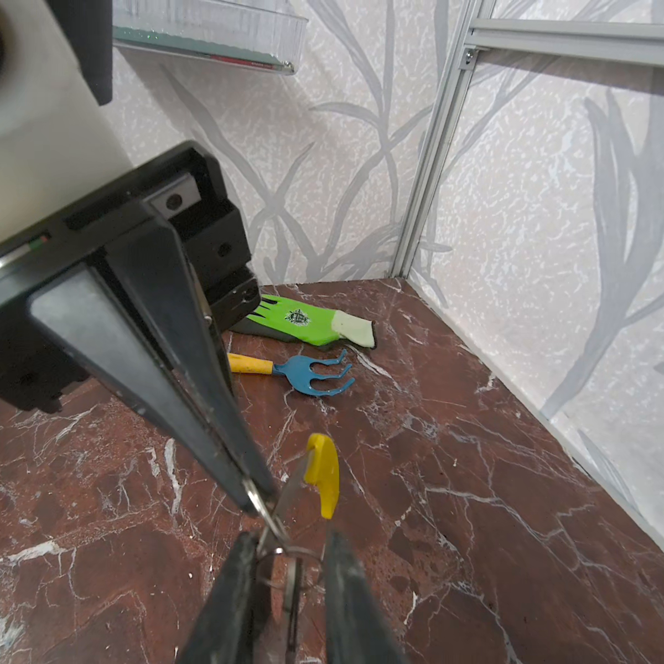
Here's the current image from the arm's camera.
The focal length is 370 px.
Suppose the yellow handle at 245,361 and the yellow segment at 323,448 were shifted, keeping their distances from the camera, so it looked straight through both. Which would be in front, the yellow handle at 245,361 or the yellow segment at 323,448?
A: the yellow segment
B: the yellow handle
-> A
From the camera's view, which side of the gripper is the yellow handle at 245,361 not on, right or left?
A: left
B: right
-> B
